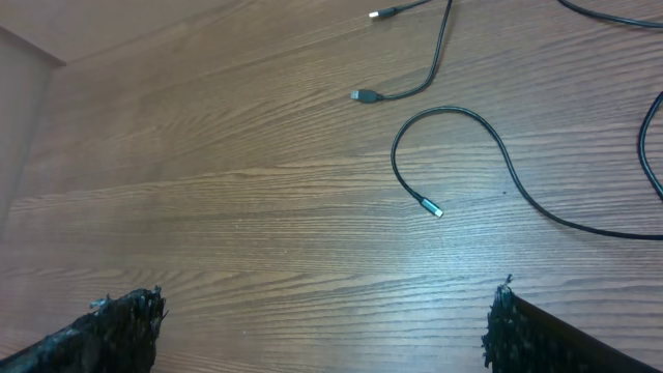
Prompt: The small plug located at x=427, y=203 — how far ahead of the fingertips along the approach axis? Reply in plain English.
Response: 29.6 centimeters forward.

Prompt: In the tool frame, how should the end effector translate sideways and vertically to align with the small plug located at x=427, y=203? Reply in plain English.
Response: Go 11.9 centimeters right and 12.1 centimeters down.

